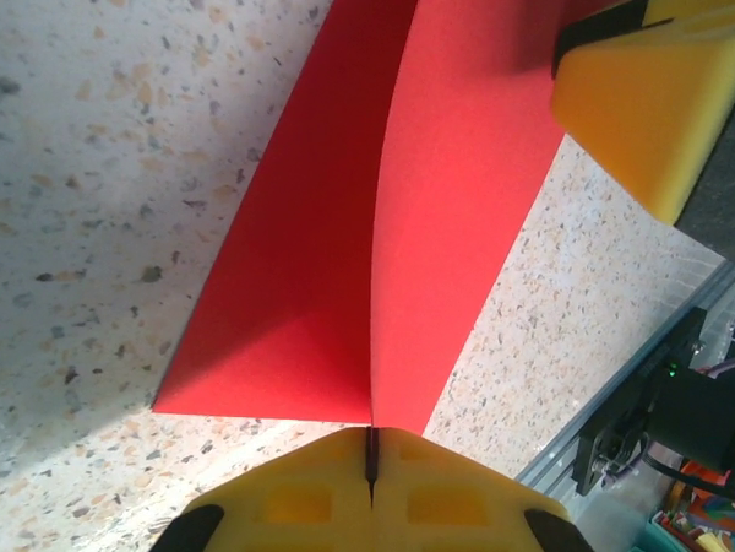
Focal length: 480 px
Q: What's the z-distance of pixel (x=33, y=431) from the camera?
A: 8.5 cm from the camera.
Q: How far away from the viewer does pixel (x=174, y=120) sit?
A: The camera is 8.3 cm from pixel (x=174, y=120).
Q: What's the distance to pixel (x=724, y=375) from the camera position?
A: It's about 42.4 cm away.
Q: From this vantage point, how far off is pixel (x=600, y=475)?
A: Depth: 34.8 cm.
